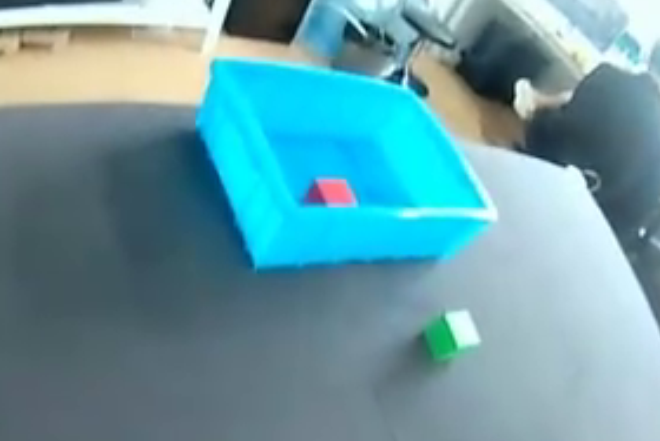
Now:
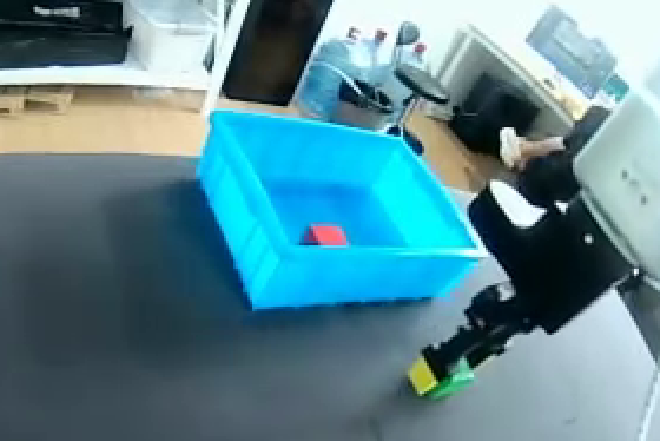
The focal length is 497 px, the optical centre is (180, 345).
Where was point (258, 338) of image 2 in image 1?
[262, 300]
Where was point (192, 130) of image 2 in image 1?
[192, 73]
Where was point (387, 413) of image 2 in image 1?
[391, 381]
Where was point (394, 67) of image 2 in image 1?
[401, 9]
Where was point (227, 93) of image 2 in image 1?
[228, 31]
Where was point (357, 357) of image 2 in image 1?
[361, 319]
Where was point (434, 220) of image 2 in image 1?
[443, 177]
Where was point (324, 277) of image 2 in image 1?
[329, 236]
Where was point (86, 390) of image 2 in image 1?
[85, 358]
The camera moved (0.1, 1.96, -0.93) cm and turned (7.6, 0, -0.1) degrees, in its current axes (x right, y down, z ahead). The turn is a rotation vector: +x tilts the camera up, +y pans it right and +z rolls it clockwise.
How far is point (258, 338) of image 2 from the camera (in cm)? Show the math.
Match in image 1: (262, 300)
Lens distortion: small
Without the rotation = (262, 300) rotated by (-7.6, 0, 0.1) degrees = (262, 366)
Shift in y = 366 - 338 = 28 px
Pixels from centre = 366 - 345 = 21 px
Depth = (focal length * move down - pixels from centre * move ahead) / shift = (497 * 1.96 - 21 * (-0.93)) / 28 = (974.12 - (-19.53)) / 28 = 993.65 / 28 = 35.5 cm
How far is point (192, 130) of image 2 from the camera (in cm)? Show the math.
Match in image 1: (192, 73)
Lens distortion: too large to triangulate
Estimated depth: about 172.9 cm
